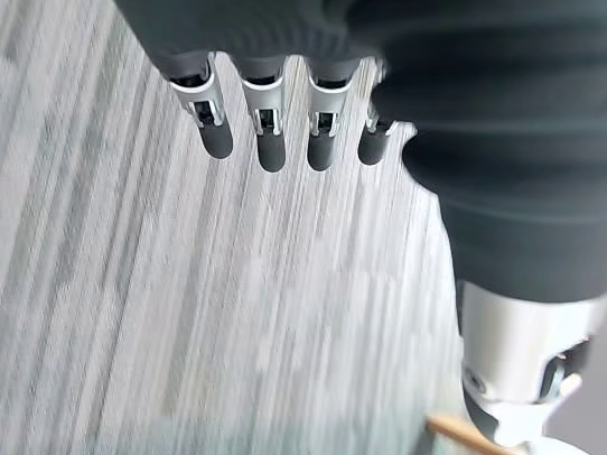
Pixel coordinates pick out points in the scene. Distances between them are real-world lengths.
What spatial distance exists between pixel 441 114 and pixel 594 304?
0.06 m

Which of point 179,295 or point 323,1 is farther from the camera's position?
point 179,295

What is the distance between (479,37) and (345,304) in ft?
2.67

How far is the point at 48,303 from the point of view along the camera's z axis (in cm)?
50.4

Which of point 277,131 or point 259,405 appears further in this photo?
point 259,405

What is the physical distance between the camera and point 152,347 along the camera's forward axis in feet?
1.91

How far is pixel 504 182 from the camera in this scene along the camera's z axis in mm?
62

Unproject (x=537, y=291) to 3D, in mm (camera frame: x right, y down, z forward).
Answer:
(53, 15, 77)

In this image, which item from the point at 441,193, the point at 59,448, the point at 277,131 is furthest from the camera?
the point at 59,448

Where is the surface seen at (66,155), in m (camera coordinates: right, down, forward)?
(-0.332, -0.101, 0.517)

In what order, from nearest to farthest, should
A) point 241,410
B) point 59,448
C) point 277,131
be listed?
point 277,131 → point 59,448 → point 241,410

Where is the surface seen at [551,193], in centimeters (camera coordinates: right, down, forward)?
(4.3, -0.6, 5.9)

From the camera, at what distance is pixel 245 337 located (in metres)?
0.68

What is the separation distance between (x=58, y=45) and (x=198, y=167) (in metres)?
0.24

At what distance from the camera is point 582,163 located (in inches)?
2.18

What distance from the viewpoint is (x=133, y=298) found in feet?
1.85

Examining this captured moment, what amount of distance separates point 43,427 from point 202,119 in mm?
575

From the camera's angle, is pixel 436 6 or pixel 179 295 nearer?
pixel 436 6

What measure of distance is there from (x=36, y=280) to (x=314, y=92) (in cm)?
52.6

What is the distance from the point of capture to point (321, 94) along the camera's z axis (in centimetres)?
13.9

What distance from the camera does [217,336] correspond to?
645 millimetres

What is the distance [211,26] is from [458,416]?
1309 mm

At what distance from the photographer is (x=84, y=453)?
524 mm
